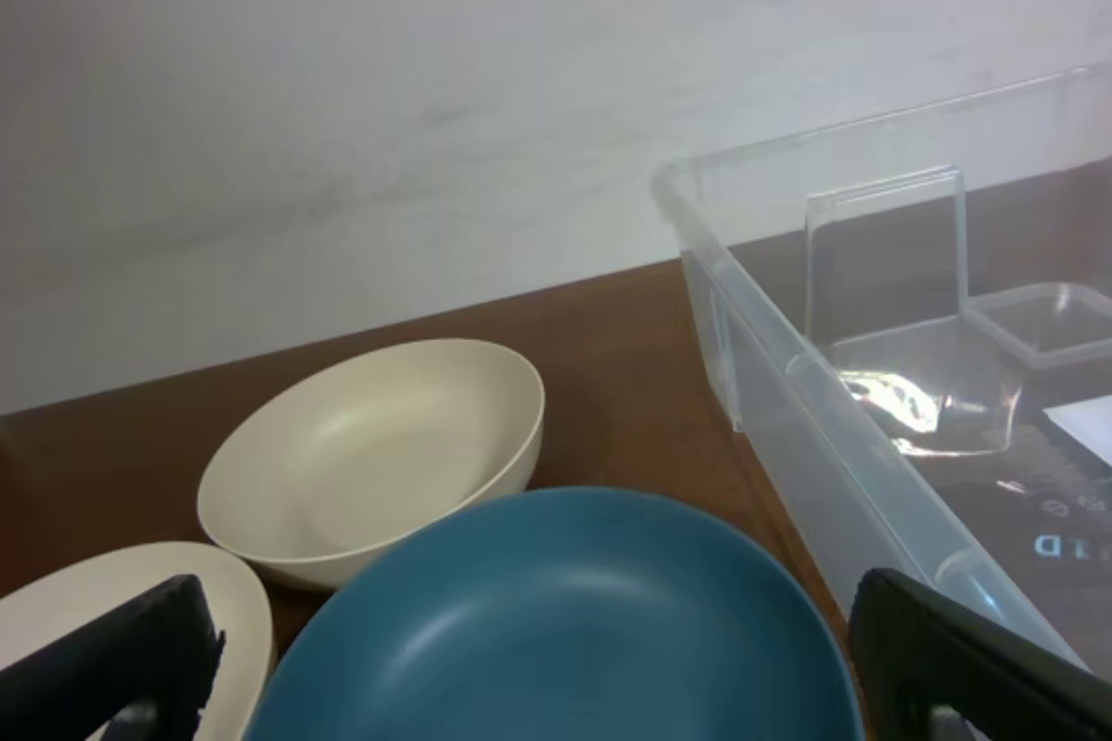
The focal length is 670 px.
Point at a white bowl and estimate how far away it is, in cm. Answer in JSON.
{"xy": [398, 439], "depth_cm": 45.1}
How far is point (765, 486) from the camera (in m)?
0.341
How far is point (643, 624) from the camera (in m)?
0.279
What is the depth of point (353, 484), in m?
0.420
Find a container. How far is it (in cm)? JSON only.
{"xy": [937, 248], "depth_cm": 41.3}
